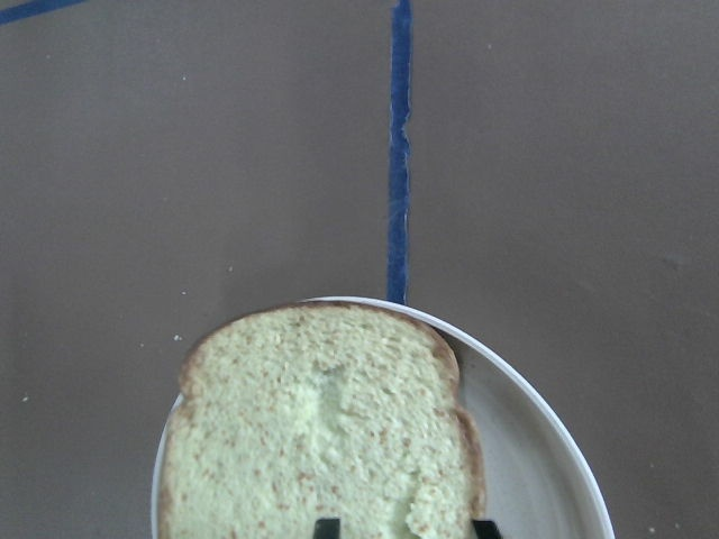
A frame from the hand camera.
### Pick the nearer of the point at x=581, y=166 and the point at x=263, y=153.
The point at x=581, y=166

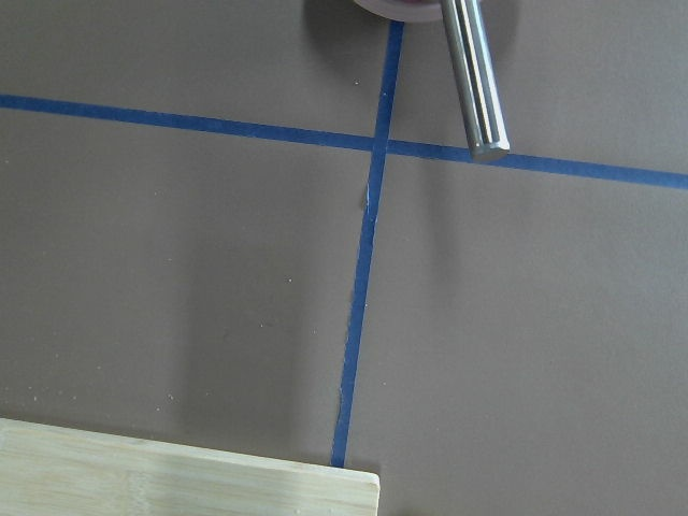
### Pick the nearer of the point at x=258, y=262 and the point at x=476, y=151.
The point at x=476, y=151

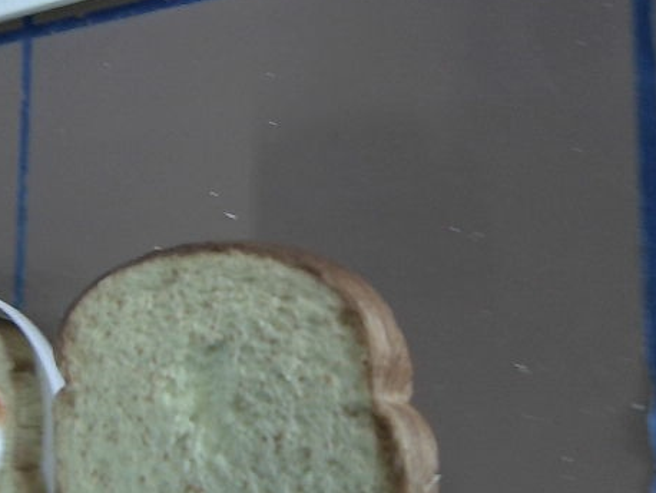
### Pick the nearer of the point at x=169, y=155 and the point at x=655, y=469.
The point at x=655, y=469

